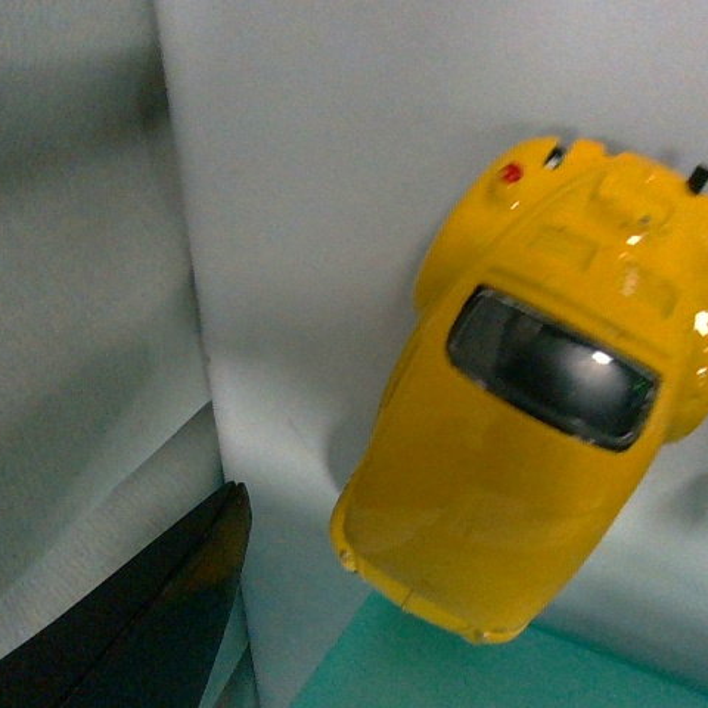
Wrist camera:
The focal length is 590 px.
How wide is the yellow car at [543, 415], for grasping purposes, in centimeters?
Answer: 3.6 centimeters.
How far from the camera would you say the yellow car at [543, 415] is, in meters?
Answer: 0.073 meters.
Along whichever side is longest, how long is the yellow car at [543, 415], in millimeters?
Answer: 82 millimeters.
